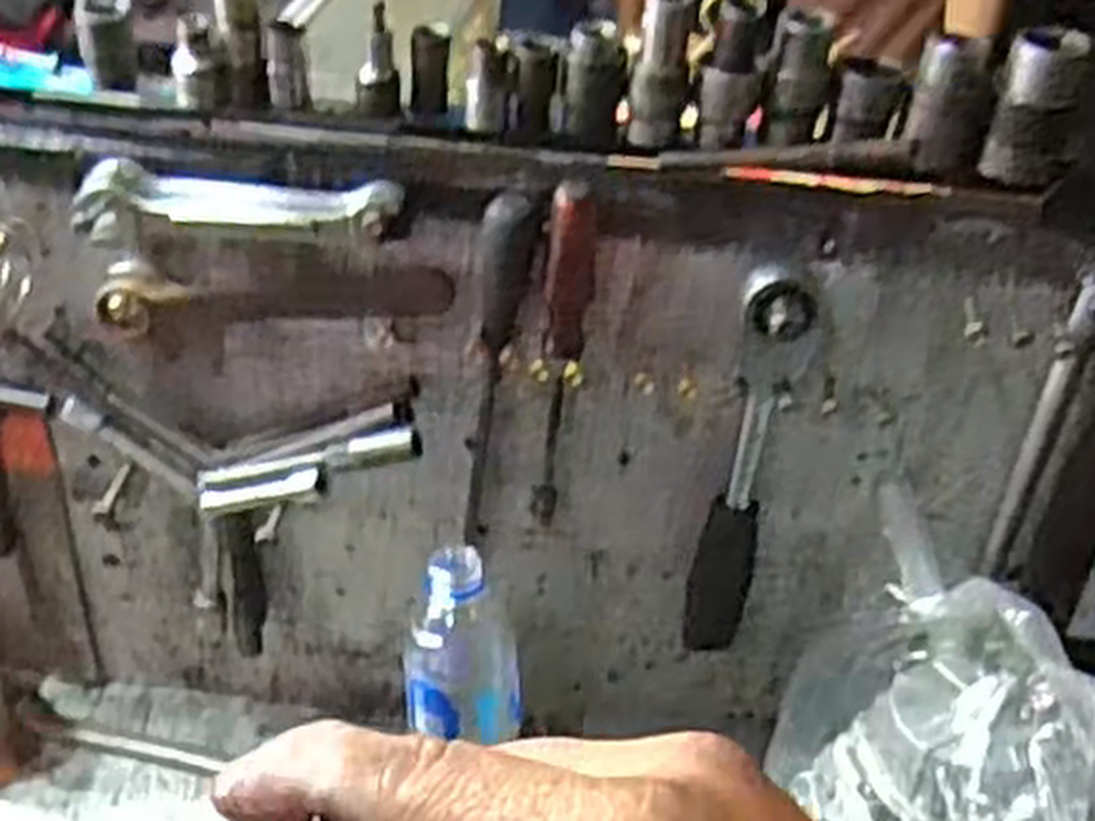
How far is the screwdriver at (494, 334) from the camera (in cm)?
69.0
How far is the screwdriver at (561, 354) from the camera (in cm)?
67.7
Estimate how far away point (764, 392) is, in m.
0.679
